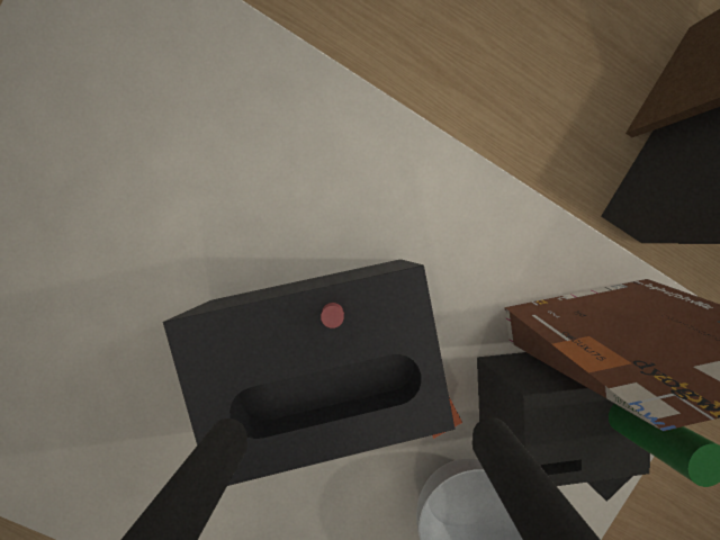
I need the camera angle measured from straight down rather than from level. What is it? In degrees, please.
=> 6 deg
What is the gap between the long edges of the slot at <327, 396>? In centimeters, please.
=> 3.7 centimetres
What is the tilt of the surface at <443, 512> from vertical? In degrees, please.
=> 90 deg
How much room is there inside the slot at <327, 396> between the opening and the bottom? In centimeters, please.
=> 2.2 centimetres
